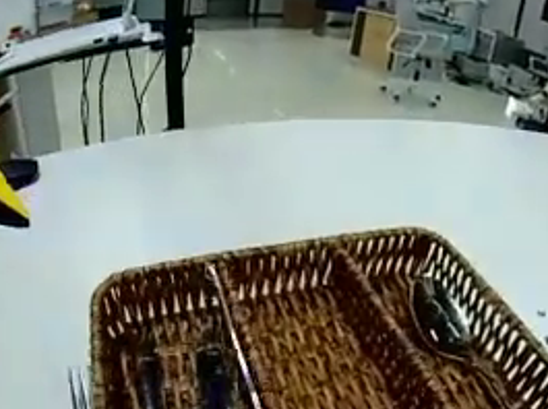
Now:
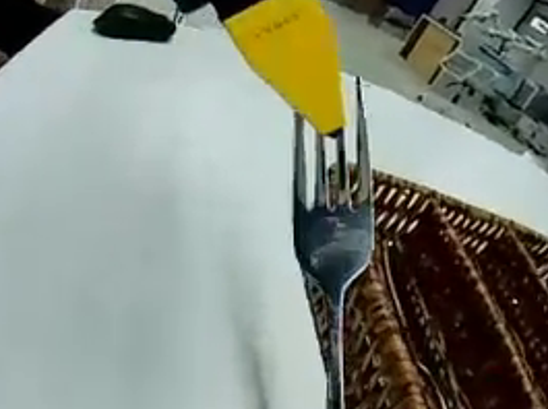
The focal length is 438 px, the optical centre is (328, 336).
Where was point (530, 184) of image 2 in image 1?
[454, 151]
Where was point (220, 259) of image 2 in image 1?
[47, 404]
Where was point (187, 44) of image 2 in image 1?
[58, 172]
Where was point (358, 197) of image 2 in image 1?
moved
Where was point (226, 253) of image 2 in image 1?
[53, 396]
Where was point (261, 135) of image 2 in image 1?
[103, 251]
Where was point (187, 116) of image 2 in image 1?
[38, 264]
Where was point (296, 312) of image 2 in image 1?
out of view
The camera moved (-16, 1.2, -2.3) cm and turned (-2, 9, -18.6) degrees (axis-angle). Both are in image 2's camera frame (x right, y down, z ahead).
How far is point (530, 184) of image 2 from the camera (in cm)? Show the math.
In image 1: (454, 151)
Lens distortion: too large to triangulate
Depth ≈ 64.8 cm
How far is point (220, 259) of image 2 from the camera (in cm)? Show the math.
In image 1: (47, 404)
Lens distortion: too large to triangulate
Depth ≈ 22.8 cm
